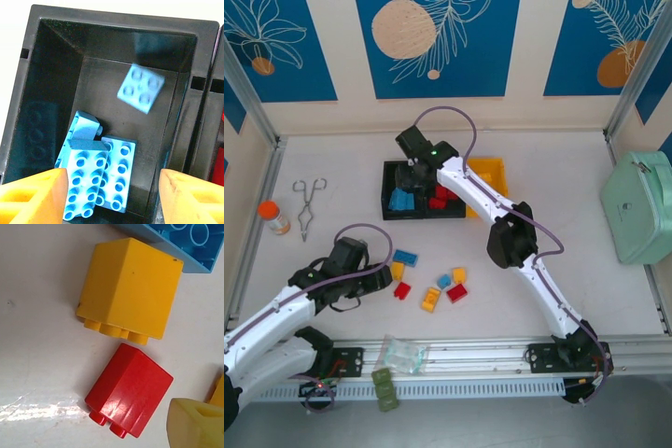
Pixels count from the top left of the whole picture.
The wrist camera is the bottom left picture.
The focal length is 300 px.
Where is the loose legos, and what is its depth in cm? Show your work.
Location: (133, 289)
Opposite edges: (115, 336), (143, 243)
Size in the image = √((143 - 115)² + (336 - 243)²) = 97 px
Actual size ≈ 4.2 cm
Distance from the camera = focal length × actual size / size in the image = 300 × 4.2 / 97 = 13.0 cm
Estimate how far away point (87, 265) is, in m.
0.15
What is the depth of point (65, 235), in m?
0.15
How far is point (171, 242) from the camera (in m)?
0.14
